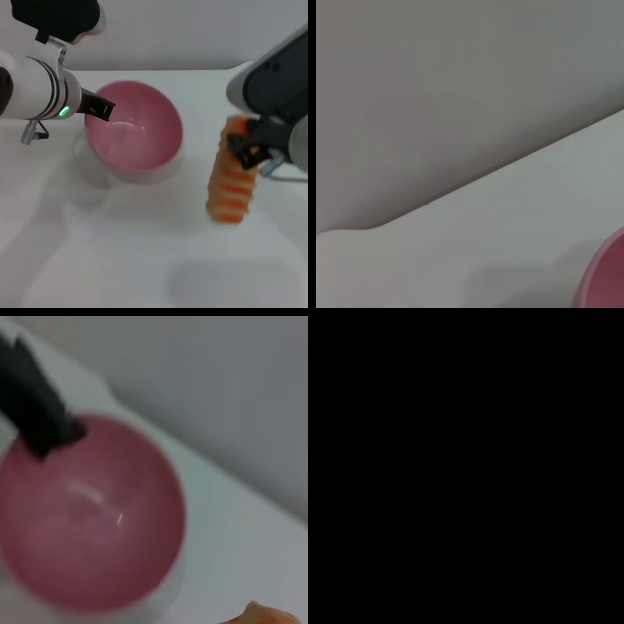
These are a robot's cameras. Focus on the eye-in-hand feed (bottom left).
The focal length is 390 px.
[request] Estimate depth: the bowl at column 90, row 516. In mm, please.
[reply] 372 millimetres
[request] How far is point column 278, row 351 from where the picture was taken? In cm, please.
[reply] 40.8 centimetres
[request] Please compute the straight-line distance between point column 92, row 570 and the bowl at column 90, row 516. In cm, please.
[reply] 5.5 centimetres
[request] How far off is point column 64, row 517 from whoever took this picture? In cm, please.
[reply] 36.2 centimetres
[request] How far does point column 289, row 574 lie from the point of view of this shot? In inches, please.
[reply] 16.6 inches
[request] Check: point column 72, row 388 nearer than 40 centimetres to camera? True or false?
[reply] false
